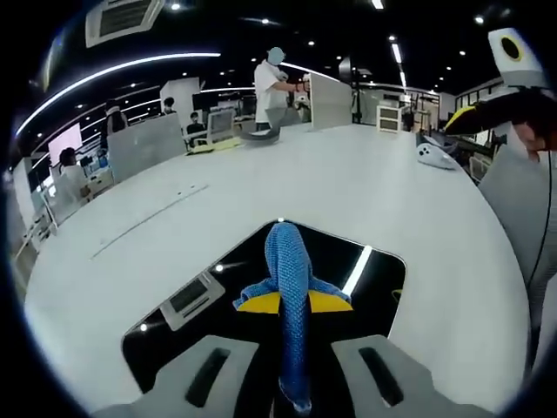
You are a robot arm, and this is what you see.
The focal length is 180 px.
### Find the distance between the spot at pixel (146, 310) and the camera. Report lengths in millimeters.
About 114 millimeters

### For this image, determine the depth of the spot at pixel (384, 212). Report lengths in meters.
About 0.229 meters

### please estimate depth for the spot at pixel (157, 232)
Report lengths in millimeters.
About 222 millimeters

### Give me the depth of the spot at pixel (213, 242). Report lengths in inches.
About 7.8 inches

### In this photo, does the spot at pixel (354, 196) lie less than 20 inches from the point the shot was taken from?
Yes

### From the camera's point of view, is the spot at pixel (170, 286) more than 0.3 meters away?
No

